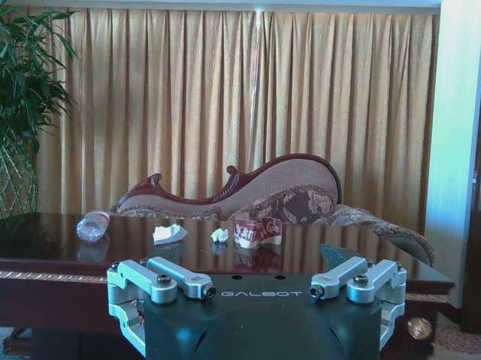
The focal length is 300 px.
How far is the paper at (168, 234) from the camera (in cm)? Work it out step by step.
Real span: about 8.3 cm
Edge pixels: (152, 236), (186, 232)
Span in pixels = sqrt((186 - 152)^2 + (236 - 232)^2) = 34 px
Distance from the camera = focal length * real span / span in pixels = 300 * 8.3 / 34 = 73.2 cm
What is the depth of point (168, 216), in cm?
196.6
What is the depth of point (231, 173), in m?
2.194
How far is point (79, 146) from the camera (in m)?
2.740
